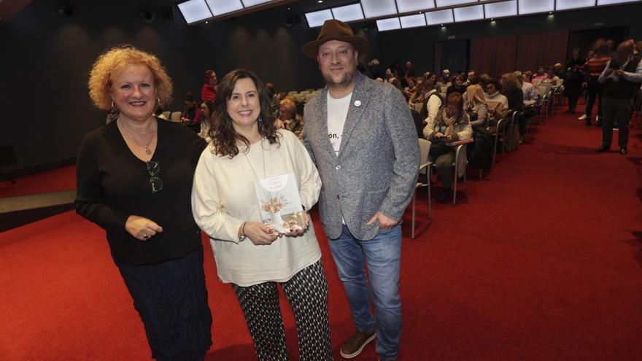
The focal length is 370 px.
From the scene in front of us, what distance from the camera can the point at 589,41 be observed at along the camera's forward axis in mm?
16969

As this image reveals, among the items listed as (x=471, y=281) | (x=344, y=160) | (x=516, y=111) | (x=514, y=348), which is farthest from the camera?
(x=516, y=111)

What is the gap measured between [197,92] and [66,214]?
25.7ft

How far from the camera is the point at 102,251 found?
4.21 metres

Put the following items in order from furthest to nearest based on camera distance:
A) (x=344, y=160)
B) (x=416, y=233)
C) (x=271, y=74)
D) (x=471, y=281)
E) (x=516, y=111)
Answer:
(x=271, y=74) → (x=516, y=111) → (x=416, y=233) → (x=471, y=281) → (x=344, y=160)

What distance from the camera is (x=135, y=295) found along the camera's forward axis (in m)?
1.76

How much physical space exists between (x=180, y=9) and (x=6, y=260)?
1003cm

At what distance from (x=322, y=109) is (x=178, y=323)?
1.28 m

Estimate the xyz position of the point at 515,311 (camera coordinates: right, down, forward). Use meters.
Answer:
(1.40, 0.94, 2.70)

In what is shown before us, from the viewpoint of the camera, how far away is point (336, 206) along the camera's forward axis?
191 cm

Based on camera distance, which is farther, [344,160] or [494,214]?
[494,214]

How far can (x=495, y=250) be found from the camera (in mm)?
3584

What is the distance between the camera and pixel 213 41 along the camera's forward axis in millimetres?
13008

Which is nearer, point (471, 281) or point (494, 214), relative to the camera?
point (471, 281)

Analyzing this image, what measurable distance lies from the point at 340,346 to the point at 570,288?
1.89 meters

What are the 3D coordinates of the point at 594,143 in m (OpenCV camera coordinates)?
(5.53, -0.75, 7.56)

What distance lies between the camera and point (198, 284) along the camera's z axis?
1.87 m

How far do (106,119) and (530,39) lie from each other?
1802 cm

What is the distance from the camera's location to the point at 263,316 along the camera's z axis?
1835 millimetres

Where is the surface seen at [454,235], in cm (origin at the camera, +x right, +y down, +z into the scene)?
(141, 58, 397)

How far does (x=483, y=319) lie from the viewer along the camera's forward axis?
2.62m

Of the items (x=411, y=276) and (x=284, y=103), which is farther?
(x=284, y=103)

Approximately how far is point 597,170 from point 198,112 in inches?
287
